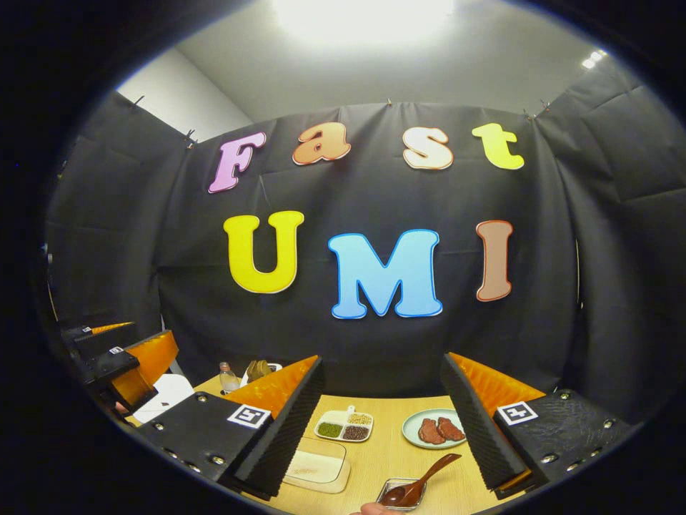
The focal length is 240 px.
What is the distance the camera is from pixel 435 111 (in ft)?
2.52

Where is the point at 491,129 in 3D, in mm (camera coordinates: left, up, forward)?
(-624, 664, 702)

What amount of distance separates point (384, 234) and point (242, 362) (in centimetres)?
77.4

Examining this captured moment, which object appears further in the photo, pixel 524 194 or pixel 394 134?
pixel 394 134

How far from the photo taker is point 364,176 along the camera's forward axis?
77.2cm

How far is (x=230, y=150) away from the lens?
0.84 meters

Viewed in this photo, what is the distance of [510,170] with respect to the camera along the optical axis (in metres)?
0.66

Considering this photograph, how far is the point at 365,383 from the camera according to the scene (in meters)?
0.68

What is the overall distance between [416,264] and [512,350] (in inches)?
20.58

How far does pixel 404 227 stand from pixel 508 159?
1.889 feet

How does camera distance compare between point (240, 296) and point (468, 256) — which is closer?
point (468, 256)

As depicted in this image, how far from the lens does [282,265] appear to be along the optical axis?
77.9cm

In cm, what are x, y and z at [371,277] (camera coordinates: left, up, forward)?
(-8.8, -7.3, 71.7)

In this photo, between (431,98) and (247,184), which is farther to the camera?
(431,98)

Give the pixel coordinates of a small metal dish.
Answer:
[387, 488]

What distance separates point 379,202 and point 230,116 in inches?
64.59

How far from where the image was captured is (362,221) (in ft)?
2.46

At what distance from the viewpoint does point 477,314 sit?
639 millimetres
